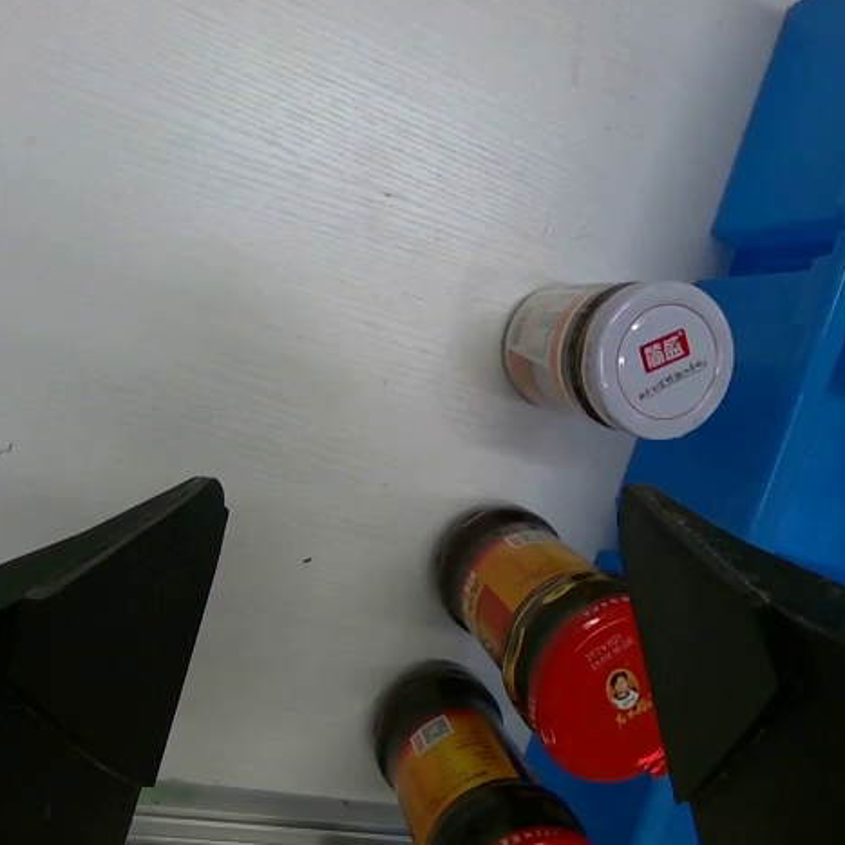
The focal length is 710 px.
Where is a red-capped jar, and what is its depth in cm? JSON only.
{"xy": [550, 617], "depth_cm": 24.4}
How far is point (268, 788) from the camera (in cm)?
35.0
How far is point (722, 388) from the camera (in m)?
0.276
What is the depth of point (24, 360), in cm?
29.2
